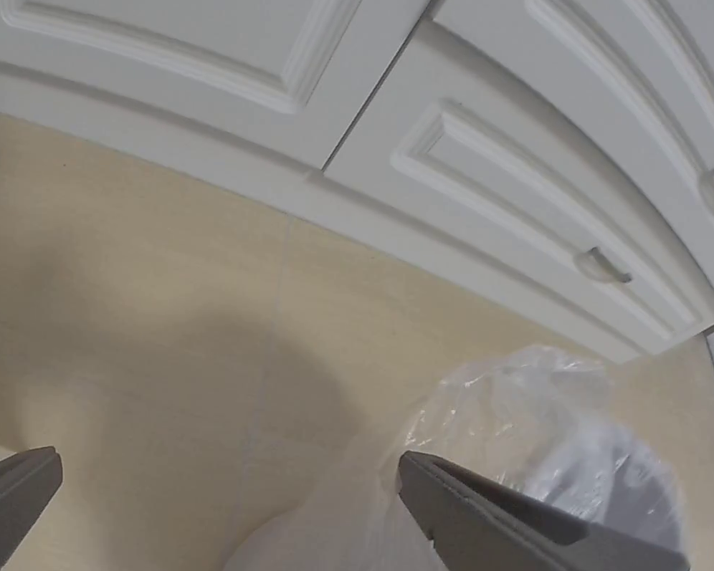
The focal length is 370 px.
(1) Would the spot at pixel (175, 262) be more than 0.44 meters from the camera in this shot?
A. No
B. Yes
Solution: A
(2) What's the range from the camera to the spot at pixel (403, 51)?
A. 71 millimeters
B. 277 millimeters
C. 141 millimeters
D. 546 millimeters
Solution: B
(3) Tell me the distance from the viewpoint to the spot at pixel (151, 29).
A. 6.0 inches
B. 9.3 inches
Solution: B
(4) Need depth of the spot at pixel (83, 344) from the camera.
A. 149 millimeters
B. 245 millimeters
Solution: B
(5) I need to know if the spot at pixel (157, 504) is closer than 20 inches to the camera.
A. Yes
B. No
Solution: A
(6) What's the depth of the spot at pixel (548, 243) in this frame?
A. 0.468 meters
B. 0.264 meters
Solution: A
